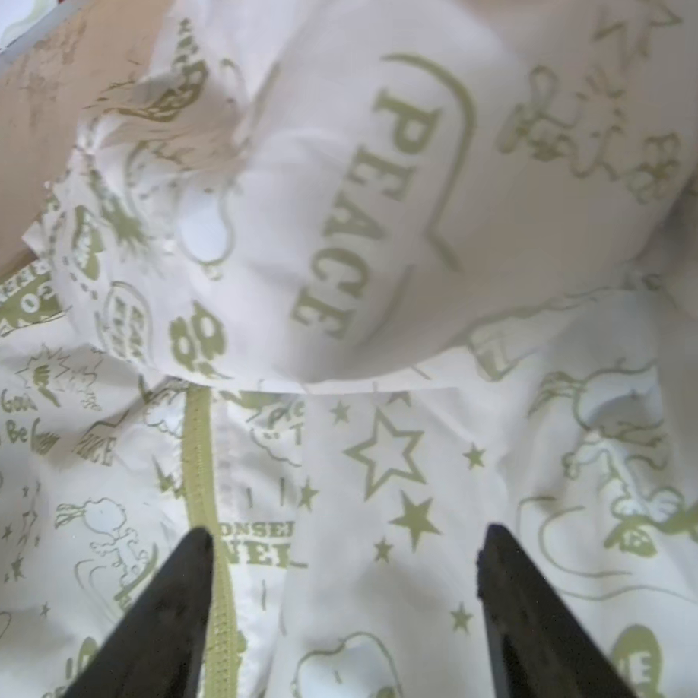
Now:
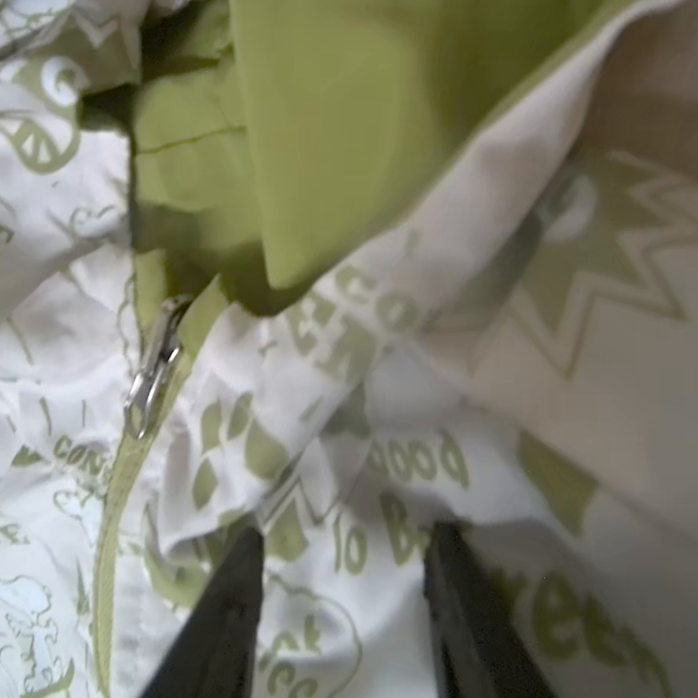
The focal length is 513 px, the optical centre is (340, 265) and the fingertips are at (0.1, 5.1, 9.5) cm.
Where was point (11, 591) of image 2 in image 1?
[97, 511]
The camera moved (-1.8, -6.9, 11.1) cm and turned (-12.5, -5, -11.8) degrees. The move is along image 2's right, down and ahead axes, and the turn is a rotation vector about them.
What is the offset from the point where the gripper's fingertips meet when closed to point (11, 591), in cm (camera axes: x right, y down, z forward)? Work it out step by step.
In image 1: (97, 511)
Lens distortion: small
Corrected for the turn = (97, 511) rotated by (12.5, 5, 11.8) degrees = (134, 335)
Parallax in y = 335 - 591 = -256 px
Pixels from centre = 335 - 265 = 70 px
Depth = (focal length * move down - pixels from centre * move ahead) / parallax = (513 * (-6.9) - 70 * 11.1) / (-256) = (-3539.7 - 777) / (-256) = -4316.7 / (-256) = 16.9 cm
Right of the camera ≈ -10.9 cm
Down from the camera ≈ 10.1 cm
Offset = (right, down, depth) - fingertips = (-10.9, 10.1, 16.9) - (0.1, 5.1, 9.5) = (-11.0, 5.0, 7.4) cm
Between the fingers? no
